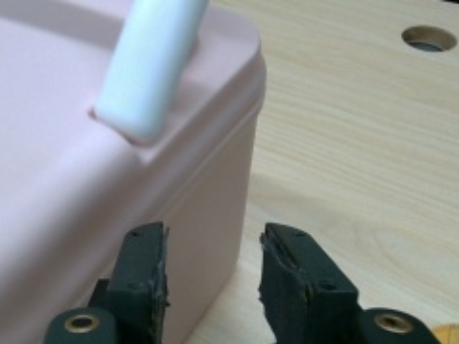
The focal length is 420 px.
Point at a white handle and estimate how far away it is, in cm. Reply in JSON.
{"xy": [156, 39], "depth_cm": 11.1}
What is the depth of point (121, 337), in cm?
7.6
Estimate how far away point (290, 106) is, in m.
0.353
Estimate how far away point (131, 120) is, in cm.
11.7
